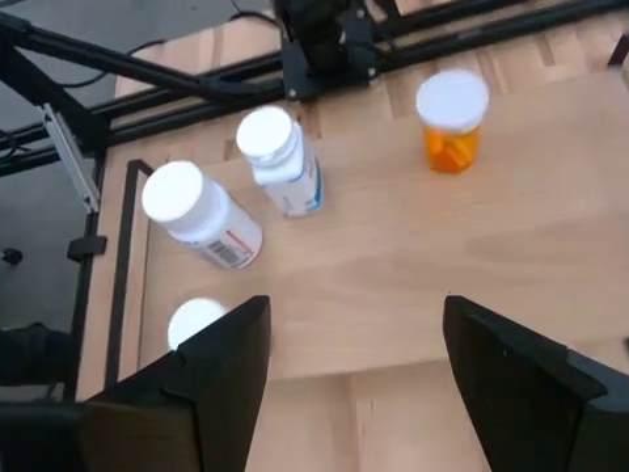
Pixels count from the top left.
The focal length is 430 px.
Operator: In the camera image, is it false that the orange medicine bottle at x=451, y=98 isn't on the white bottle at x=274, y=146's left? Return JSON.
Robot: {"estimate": "no"}
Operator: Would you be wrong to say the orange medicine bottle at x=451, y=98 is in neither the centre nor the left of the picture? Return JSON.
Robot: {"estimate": "no"}
